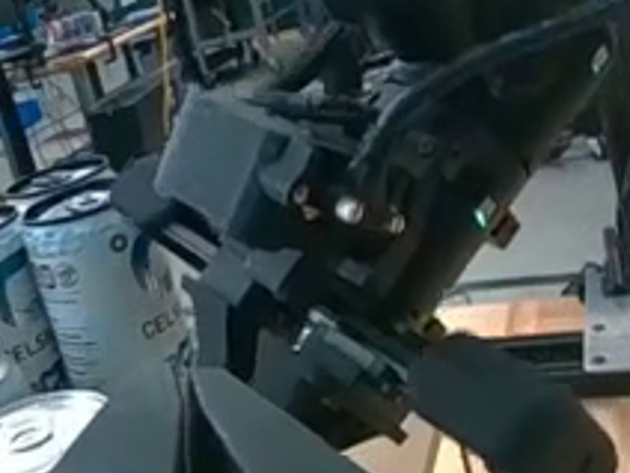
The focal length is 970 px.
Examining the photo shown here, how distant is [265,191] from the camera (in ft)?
0.831

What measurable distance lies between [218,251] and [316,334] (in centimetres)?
5.2

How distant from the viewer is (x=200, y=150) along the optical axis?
0.267 meters

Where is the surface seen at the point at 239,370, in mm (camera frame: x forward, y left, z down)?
(311, 25, 43)

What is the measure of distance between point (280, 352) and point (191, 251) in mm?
79

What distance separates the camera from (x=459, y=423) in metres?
0.255

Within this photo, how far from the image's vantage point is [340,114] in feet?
0.942

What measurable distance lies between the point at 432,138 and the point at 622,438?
18.42 inches

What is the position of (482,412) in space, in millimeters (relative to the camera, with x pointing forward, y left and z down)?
(253, -40, 43)

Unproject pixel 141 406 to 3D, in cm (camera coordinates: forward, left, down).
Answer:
(9.0, 1.7, 1.6)

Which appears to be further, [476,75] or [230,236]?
[476,75]

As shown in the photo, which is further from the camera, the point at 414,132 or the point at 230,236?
the point at 414,132

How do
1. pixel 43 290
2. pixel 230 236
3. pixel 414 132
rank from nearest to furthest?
pixel 230 236
pixel 414 132
pixel 43 290

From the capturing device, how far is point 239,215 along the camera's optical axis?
25.7cm

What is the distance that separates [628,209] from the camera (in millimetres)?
691

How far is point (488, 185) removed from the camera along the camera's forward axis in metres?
0.306

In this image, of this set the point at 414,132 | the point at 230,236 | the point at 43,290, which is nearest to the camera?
the point at 230,236

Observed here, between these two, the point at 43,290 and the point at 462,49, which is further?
the point at 43,290

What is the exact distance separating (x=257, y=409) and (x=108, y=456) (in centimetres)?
1.9

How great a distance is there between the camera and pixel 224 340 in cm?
30.8

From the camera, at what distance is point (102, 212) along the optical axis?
37.7 centimetres

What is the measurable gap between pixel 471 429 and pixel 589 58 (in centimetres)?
12.5

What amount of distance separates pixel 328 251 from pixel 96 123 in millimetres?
4308
